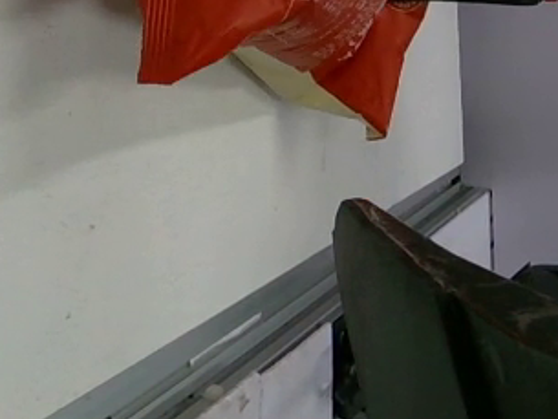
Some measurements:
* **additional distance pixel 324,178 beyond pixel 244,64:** 95 millimeters
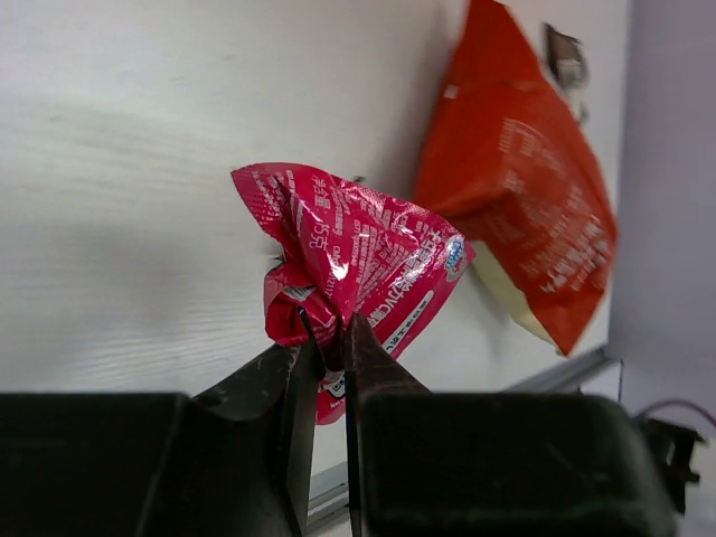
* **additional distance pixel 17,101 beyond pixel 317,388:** 24 millimeters
